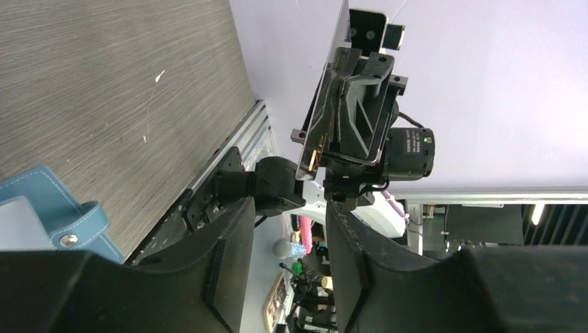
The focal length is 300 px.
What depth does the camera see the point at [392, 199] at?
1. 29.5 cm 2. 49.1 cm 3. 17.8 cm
2. 49.1 cm
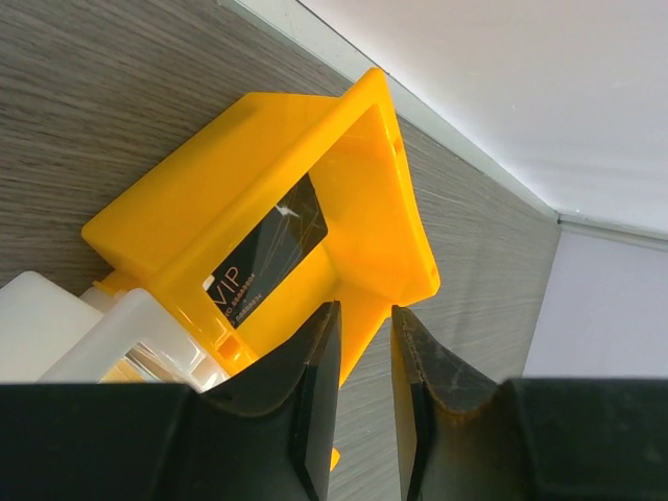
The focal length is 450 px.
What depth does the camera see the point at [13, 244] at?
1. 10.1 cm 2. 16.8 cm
2. 16.8 cm
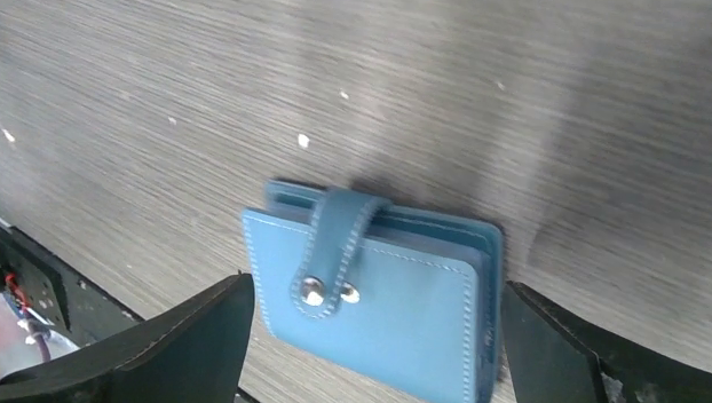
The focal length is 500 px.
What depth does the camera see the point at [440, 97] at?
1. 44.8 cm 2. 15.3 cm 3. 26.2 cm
2. 15.3 cm
